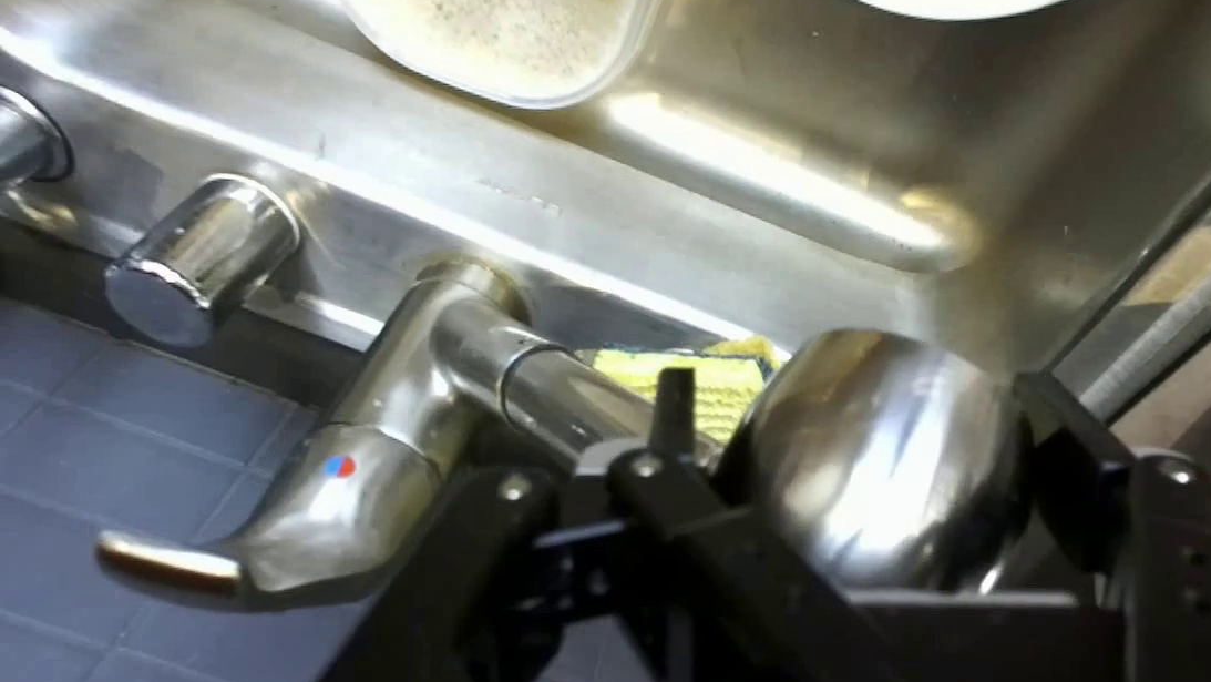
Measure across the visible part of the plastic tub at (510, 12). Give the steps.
True size ≈ 13.9 cm
Opposite edges: (353, 21), (653, 21)
Size in the image = 653 - 353 = 300 px
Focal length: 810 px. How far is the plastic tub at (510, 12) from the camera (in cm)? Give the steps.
Depth = focal length * true size / size in the image = 810 * 13.9 / 300 = 37.5 cm
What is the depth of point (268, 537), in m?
0.241
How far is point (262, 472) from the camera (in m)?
0.401
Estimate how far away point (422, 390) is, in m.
0.301
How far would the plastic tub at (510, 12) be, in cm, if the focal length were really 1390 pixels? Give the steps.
Depth = focal length * true size / size in the image = 1390 * 13.9 / 300 = 64.4 cm
